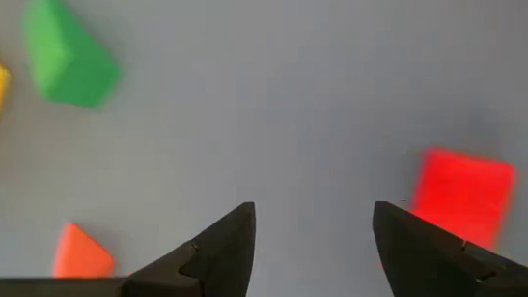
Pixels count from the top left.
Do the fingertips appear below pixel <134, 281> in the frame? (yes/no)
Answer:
No.
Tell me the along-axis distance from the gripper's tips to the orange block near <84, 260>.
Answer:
Estimated 0.053 meters.
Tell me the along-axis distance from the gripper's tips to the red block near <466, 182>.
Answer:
Estimated 0.006 meters.
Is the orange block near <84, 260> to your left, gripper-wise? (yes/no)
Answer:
Yes.
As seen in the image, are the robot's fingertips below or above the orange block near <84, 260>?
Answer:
In the image, the robot's fingertips are above the orange block near <84, 260>.
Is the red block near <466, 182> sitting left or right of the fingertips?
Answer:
Right, no doubt.
